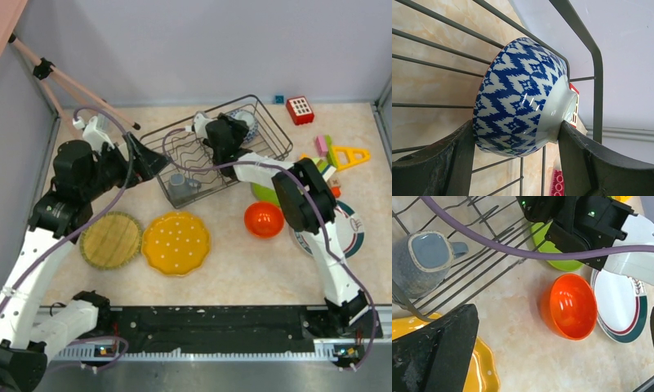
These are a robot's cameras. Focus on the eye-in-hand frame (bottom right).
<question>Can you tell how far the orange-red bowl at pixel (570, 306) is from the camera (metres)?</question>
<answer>0.532 m</answer>
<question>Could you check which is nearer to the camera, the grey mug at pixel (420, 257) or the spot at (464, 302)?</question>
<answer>The grey mug at pixel (420, 257)</answer>
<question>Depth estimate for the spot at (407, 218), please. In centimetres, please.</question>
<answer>42.1 cm</answer>
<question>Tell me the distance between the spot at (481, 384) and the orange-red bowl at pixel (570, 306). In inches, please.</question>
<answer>7.8 in</answer>
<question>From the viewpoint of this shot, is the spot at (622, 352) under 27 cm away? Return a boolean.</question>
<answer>False</answer>
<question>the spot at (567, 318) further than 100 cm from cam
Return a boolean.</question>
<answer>False</answer>
